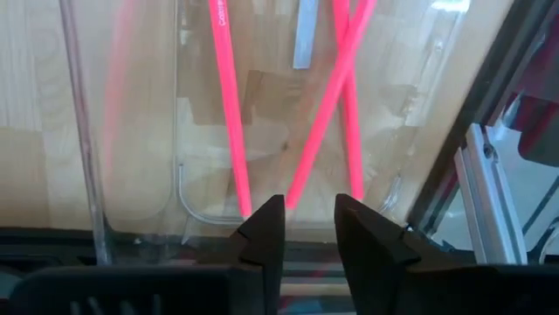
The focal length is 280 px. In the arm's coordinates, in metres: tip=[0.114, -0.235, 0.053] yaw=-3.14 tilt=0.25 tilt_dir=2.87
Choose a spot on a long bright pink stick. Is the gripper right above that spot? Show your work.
Long bright pink stick: at (346, 66)
Where the gripper would land: (270, 145)
Error right in the image ≈ 0.044 m
Error up in the image ≈ 0.046 m
Image right, in the arm's axes = (cos(yaw), sin(yaw)) = (cos(-3.14), sin(-3.14)) = (-1.000, -0.002)
Image up, in the arm's axes = (-sin(yaw), cos(yaw)) = (0.002, -1.000)
Move = error right · image right + error up · image up = 0.044 · (-1.000, -0.002) + 0.046 · (0.002, -1.000) = (-0.044, -0.046) m
New position = tip + move = (0.114, -0.235) + (-0.044, -0.046) = (0.070, -0.281) m
Length of the move = √((-0.044)² + (-0.046)²) = 0.064 m
Lined up (within 0.02 m)? 0.064 ≥ 0.02, so no
